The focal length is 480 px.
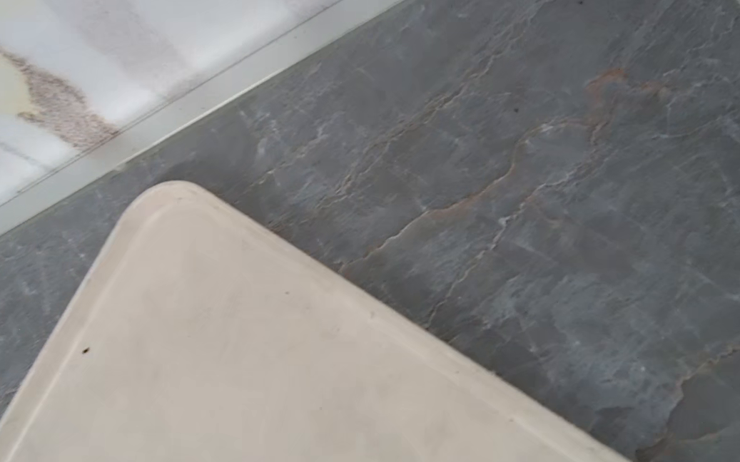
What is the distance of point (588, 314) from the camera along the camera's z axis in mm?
185

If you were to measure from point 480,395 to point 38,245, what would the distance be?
0.258 meters

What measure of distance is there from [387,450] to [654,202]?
0.426 feet

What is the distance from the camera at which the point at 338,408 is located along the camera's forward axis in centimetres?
19.7

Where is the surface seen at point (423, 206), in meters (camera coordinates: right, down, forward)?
(0.022, -0.010, 0.212)

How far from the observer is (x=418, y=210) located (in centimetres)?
21.3

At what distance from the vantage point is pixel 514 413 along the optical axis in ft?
0.593

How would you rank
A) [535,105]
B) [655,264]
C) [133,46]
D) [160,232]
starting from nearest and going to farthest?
1. [655,264]
2. [535,105]
3. [160,232]
4. [133,46]

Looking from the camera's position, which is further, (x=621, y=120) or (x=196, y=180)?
(x=196, y=180)

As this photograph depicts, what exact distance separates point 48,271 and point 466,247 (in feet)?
0.764

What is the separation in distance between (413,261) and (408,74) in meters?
0.084

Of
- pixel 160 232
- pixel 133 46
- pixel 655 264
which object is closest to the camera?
pixel 655 264

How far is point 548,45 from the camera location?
219 millimetres

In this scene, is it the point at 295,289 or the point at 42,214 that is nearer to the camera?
the point at 295,289

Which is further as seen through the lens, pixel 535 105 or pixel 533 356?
pixel 535 105

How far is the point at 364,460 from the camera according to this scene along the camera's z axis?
18.8cm

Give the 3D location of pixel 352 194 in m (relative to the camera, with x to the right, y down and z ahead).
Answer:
(-0.009, -0.015, 0.223)

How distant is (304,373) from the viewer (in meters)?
0.204

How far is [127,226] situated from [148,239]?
15 millimetres

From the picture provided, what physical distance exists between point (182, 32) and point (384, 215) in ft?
0.519

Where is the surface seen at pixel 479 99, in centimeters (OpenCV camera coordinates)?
(4.6, -5.3, 22.0)

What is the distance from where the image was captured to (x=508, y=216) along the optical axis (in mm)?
202

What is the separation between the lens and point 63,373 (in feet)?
0.769
